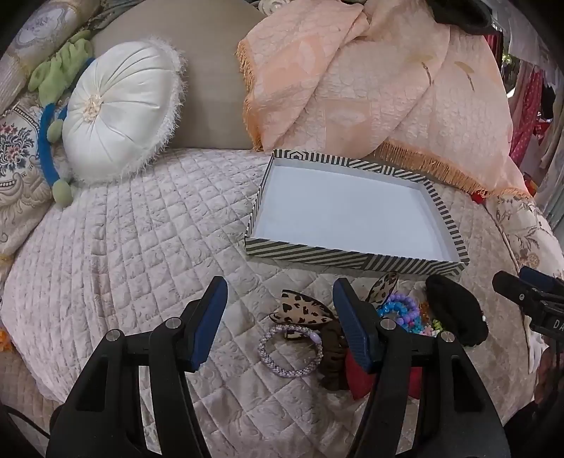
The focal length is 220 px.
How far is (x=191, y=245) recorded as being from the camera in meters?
0.28

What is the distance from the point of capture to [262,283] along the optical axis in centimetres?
24.7

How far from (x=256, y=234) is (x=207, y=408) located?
224mm

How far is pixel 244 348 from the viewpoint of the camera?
191 mm

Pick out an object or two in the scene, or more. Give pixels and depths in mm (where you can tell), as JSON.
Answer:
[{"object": "quilt", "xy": [116, 247], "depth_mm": 266}, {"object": "leopard bow", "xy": [300, 310], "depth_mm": 187}, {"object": "lilac braided band", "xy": [290, 352]}]

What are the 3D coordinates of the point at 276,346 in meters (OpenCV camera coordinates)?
(-0.002, 0.115, 0.195)

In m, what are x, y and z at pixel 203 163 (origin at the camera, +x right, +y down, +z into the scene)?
(-0.165, -0.147, 0.438)

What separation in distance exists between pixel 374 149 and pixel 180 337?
0.47 metres

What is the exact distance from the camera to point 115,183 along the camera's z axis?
380mm

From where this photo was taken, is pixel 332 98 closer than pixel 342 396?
No

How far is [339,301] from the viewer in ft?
0.33

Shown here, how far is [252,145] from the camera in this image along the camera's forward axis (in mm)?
498

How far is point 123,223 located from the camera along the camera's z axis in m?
0.30

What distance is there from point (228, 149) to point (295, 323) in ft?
1.53

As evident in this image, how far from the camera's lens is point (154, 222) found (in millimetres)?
308

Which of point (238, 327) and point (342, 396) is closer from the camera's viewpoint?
point (342, 396)

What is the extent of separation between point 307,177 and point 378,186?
144mm

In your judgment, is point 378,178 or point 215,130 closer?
point 378,178
